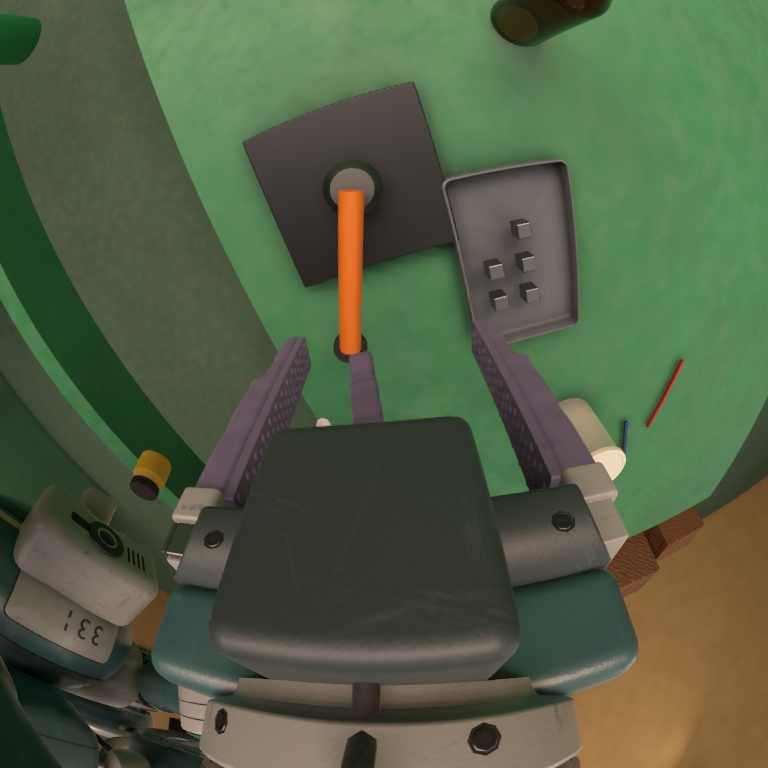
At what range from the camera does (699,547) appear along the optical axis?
3.178m

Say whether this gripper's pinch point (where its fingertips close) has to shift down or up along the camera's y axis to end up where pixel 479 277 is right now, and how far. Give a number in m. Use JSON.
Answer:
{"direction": "up", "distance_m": 0.109}

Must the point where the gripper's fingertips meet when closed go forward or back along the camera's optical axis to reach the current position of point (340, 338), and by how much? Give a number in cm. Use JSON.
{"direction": "forward", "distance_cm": 17.8}

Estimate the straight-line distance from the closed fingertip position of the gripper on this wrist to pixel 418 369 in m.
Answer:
0.315

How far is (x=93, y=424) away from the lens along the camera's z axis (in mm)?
599

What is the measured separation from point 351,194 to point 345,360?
0.173 m

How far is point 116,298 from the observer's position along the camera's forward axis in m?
1.199

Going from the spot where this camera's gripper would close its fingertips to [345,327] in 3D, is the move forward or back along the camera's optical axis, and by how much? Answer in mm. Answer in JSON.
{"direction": "forward", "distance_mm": 164}

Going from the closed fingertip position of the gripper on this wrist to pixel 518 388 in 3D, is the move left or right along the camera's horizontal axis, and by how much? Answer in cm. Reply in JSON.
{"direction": "right", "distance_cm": 4.2}

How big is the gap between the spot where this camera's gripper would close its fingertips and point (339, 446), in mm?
124

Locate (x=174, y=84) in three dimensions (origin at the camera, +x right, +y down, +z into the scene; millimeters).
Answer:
(-229, -328, 227)

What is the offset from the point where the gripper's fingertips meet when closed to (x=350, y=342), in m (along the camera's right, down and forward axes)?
(-0.036, -0.021, 0.174)

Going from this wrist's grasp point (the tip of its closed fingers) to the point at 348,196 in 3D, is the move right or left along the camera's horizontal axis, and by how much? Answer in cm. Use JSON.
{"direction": "left", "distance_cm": 3.2}

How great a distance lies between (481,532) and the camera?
0.109 feet

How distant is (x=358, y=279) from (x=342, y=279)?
0.015 m

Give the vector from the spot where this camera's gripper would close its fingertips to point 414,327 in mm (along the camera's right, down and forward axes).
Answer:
(36, -52, 271)

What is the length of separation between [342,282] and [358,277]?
0.015 m

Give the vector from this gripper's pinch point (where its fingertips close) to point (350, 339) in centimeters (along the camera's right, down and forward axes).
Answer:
(-3.6, -2.4, 17.2)

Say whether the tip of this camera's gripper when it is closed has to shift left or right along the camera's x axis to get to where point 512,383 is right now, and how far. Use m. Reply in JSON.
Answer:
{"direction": "right", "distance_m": 0.041}

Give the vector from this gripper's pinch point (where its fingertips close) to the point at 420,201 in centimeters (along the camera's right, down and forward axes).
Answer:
(3.5, -16.7, 15.3)
